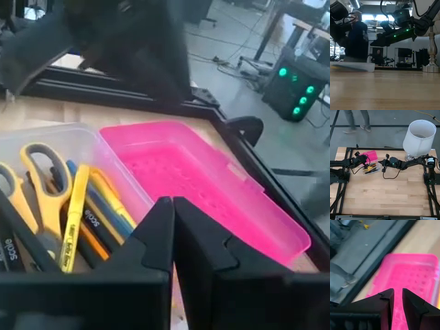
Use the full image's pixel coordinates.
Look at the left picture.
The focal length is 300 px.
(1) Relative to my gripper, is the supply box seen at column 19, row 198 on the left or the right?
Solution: Left, as far as I can tell.
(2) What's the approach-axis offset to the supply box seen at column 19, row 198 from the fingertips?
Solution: I'd say 114mm.
